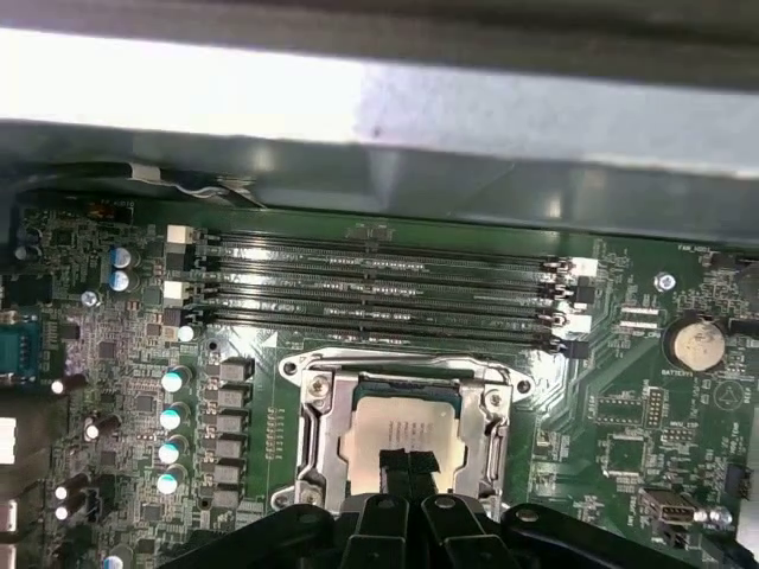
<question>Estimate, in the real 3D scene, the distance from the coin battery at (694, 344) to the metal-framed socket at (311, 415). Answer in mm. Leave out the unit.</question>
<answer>156</answer>
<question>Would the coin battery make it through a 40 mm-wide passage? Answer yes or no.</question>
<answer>yes</answer>
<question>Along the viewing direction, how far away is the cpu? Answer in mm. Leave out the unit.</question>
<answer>185</answer>
